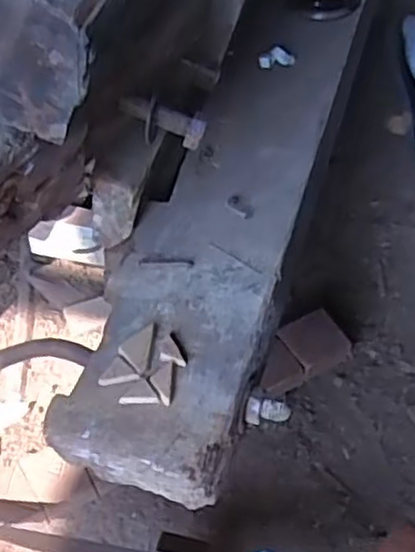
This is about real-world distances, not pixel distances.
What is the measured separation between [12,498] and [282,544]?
0.244 m

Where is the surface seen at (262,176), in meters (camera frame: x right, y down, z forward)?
(0.041, -0.075, 0.536)

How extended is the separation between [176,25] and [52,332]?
1.316 ft

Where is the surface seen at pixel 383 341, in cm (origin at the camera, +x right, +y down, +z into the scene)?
(18.7, 7.1, 76.1)

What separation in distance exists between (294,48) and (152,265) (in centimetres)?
26.7

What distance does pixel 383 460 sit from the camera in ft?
2.225

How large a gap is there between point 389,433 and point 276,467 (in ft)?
0.398

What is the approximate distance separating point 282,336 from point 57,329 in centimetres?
23.8

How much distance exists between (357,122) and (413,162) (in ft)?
0.291

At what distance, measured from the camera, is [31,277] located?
0.748 m

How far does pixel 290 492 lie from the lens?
650 millimetres

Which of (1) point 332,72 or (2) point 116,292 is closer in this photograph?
(2) point 116,292

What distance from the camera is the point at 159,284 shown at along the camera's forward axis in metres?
0.475

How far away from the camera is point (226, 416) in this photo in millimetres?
414

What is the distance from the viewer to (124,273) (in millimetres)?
478

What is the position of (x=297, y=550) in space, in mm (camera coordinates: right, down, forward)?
(80, 246, 624)

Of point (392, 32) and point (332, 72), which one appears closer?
point (332, 72)

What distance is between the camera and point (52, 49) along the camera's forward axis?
0.962 ft

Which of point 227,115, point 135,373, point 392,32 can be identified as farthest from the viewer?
point 392,32

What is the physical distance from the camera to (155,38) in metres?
0.426

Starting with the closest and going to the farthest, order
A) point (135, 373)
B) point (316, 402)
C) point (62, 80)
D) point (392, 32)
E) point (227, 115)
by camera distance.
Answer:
point (62, 80) < point (135, 373) < point (227, 115) < point (316, 402) < point (392, 32)

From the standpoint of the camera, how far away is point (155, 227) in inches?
20.01
